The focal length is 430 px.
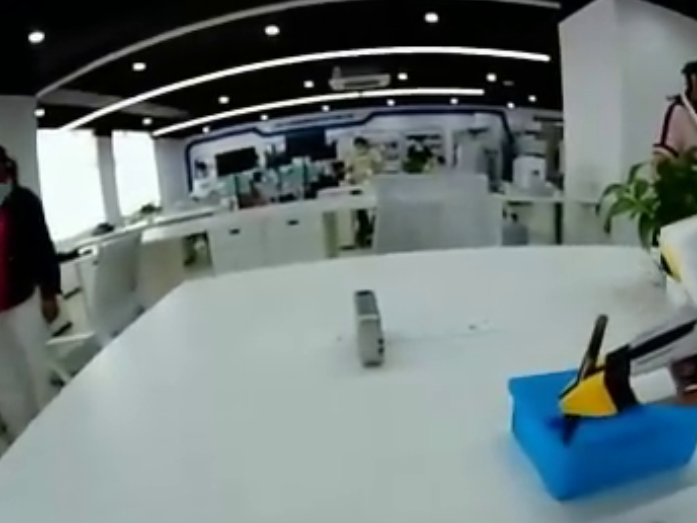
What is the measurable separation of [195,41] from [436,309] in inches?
174.34

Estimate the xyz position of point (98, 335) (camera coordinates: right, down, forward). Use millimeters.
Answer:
(-1028, 237, 1522)

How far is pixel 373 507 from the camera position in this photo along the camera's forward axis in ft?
0.967

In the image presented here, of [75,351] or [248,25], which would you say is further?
[248,25]

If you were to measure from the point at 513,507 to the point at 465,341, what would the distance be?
0.321m

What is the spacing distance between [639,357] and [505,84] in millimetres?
5725

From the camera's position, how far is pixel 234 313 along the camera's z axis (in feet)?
2.707

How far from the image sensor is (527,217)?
3.719m

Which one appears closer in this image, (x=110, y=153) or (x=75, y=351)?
(x=75, y=351)

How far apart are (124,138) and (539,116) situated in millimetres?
5685

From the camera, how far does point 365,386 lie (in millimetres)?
488

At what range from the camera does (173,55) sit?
4096 millimetres

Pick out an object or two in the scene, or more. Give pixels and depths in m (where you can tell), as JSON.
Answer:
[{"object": "table", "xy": [284, 465], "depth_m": 0.361}, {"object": "container", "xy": [608, 436]}]

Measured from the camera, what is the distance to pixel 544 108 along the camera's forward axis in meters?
5.069

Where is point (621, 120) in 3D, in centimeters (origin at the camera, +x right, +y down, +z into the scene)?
(191.0, -116.3, 259.3)

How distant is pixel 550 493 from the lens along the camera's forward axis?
0.902 ft

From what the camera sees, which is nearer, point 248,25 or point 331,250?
point 331,250

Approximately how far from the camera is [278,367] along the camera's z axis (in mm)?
564
